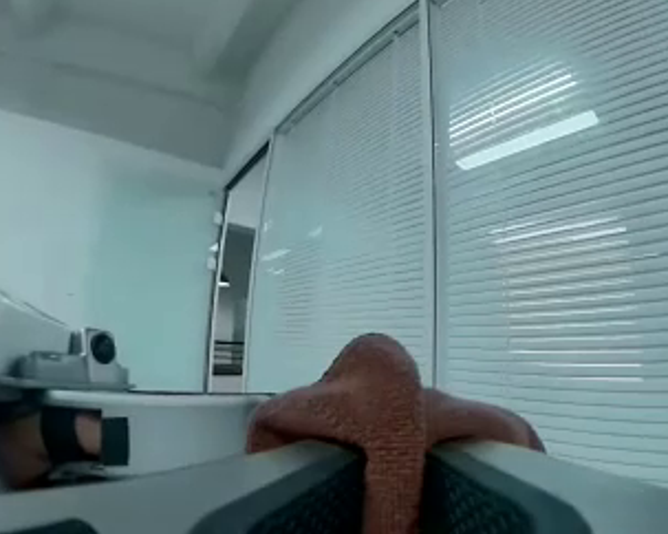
<question>Which is further off, the surface at (210, 193) or the surface at (466, 378)?</question>
<answer>the surface at (210, 193)</answer>
<question>Which is further off, the surface at (184, 303) or the surface at (636, 252)?</question>
<answer>the surface at (184, 303)</answer>
<question>Which is further off, the surface at (666, 250) or the surface at (179, 305)?</question>
<answer>the surface at (179, 305)</answer>
<question>Depth reading at the surface at (117, 122)?</question>
<answer>4.3 ft</answer>
<question>Length of the straight line joining the surface at (466, 378) and the surface at (666, 250)?</question>
<answer>0.9 ft</answer>
<question>what is distance between the surface at (210, 193) and the surface at (636, 252)</question>
<answer>5.0 ft</answer>
